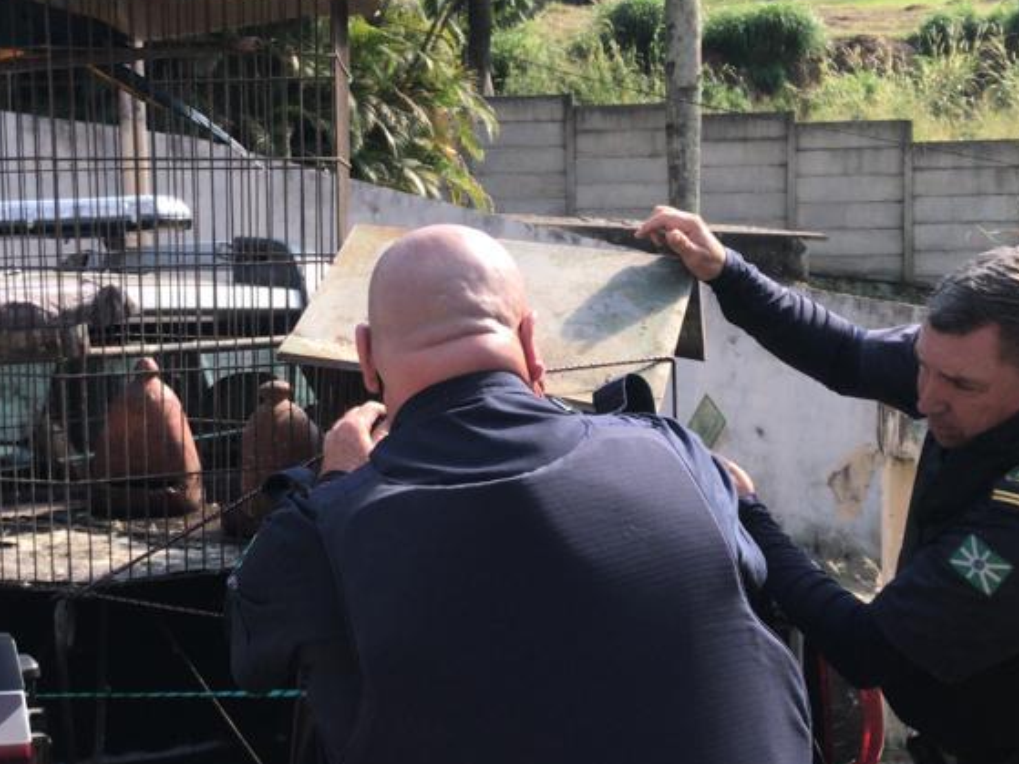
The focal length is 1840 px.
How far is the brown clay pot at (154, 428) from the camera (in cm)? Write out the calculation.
Opposite edges: (147, 357), (147, 519)
Physical span ≈ 34.3 cm
Span in the image = 519 − 357 = 162 px
Depth = focal length × physical span ÷ span in the image = 1840 × 34.3 ÷ 162 = 389.6 cm
